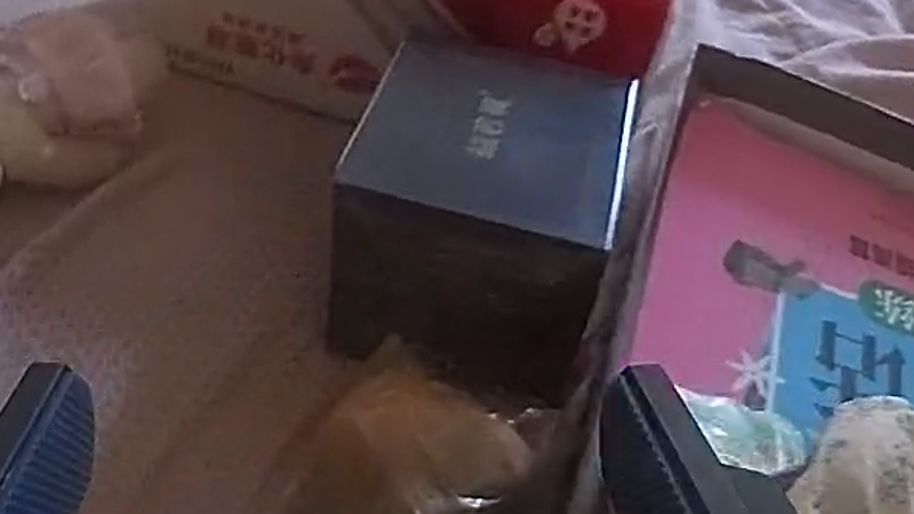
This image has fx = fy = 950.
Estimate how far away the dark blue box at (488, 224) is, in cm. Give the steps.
Physical size ≈ 7.2 cm
Endpoints: (333, 186), (611, 255)
Size in pixels = sqrt((611 - 333)^2 + (255 - 186)^2) = 286 px
Distance = focal length * physical size / size in pixels = 950 * 7.2 / 286 = 23.9 cm
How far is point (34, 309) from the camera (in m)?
0.26
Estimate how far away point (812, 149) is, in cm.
33.0
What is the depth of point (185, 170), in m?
0.31
